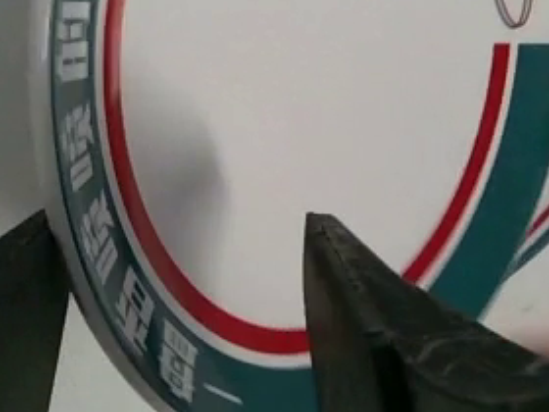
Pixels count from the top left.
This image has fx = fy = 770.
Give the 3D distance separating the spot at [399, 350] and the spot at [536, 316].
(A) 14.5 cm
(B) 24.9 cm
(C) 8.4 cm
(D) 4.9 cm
B
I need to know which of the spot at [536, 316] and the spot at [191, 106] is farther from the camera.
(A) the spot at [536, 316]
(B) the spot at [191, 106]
A
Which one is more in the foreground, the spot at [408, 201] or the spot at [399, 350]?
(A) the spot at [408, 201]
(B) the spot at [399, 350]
B
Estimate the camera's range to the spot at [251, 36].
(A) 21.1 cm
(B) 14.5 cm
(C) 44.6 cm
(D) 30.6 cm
A
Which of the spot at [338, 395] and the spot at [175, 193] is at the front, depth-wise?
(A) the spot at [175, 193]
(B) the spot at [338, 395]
B
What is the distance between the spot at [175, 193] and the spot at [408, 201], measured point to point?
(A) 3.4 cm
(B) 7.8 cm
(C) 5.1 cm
B
